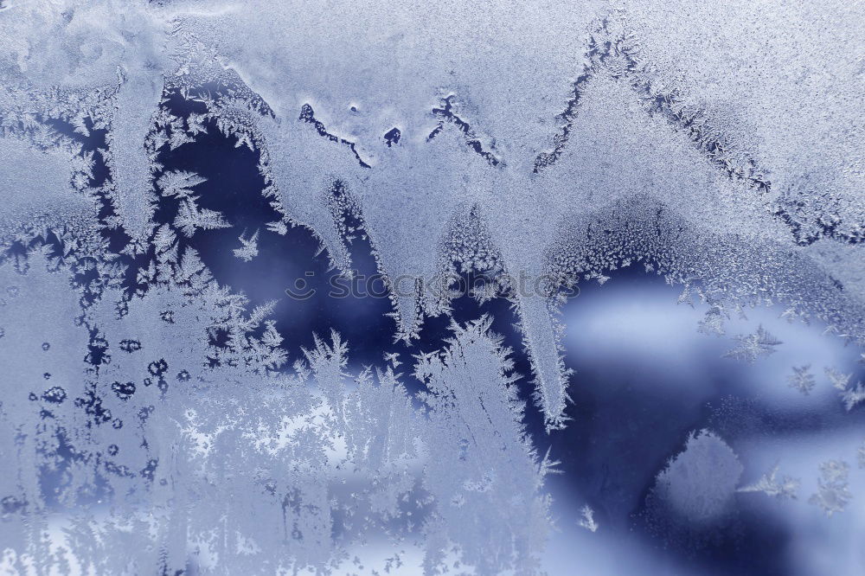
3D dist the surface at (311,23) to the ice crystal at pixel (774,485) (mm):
110
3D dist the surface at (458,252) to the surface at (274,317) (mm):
34
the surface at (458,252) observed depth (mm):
114
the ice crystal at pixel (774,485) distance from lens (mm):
109
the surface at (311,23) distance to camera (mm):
113
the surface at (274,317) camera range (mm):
113
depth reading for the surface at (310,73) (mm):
113
